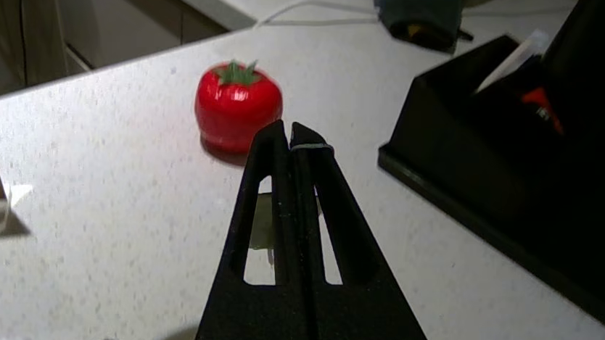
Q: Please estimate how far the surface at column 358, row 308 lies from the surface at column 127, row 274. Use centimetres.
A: About 26.7 cm apart.
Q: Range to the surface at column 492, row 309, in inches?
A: 13.8 in.
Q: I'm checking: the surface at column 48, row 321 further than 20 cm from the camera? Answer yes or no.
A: yes
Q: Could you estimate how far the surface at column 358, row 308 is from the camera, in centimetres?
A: About 8.0 cm from the camera.
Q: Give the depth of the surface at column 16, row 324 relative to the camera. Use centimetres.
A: Approximately 26.7 cm.
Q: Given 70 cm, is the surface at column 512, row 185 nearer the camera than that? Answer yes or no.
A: yes
